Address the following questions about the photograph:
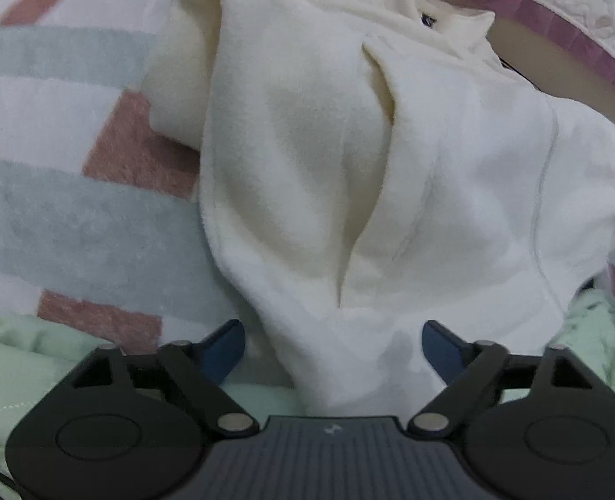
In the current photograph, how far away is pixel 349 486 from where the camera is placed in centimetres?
4.4

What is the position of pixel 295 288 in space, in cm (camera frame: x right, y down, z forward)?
(-0.5, 1.6, 14.2)

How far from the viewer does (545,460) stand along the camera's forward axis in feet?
0.128

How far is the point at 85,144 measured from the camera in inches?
6.20

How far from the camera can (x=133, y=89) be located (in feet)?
0.586

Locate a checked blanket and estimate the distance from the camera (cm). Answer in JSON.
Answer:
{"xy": [59, 172], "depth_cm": 14.7}

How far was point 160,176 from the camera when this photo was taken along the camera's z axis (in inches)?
6.64

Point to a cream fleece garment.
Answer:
(372, 172)

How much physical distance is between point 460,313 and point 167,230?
0.162 metres

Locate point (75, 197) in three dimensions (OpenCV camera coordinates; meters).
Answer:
(-0.128, -0.029, 0.148)

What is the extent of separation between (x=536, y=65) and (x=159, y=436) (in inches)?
25.13

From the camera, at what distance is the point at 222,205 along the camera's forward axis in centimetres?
13.6

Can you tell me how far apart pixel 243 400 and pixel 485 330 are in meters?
0.137

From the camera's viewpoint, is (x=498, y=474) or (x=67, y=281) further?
(x=67, y=281)

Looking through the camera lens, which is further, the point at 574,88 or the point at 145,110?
the point at 574,88

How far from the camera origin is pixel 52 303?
0.410ft

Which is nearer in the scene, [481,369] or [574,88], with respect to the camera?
[481,369]

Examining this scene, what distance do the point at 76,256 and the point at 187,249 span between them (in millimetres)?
62

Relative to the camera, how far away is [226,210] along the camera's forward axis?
5.35 inches
